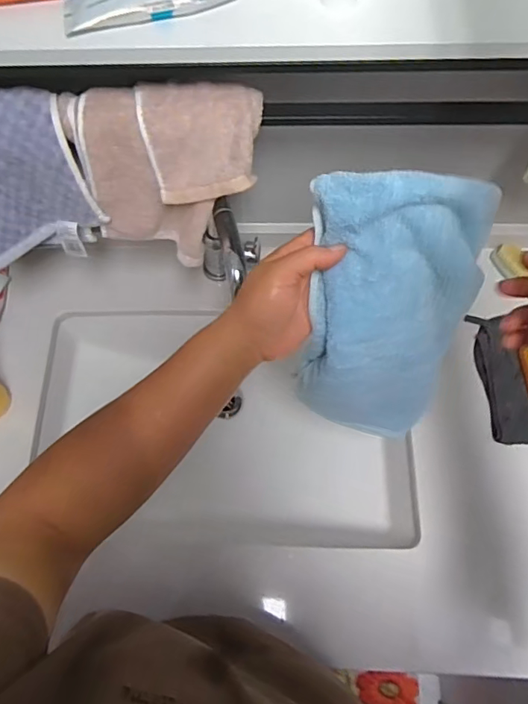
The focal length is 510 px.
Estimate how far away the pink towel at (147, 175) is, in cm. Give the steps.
Endpoints: (59, 120), (261, 120)
Actual span ≈ 20.6 cm
Span in pixels = 261 - 59 = 202 px
Depth = focal length × actual span / span in pixels = 510 × 20.6 / 202 = 52.0 cm
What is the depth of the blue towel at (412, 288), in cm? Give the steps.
Endpoints: (395, 170), (395, 437)
Actual span ≈ 24.3 cm
Span in pixels = 437 - 170 = 267 px
Depth = focal length × actual span / span in pixels = 510 × 24.3 / 267 = 46.4 cm
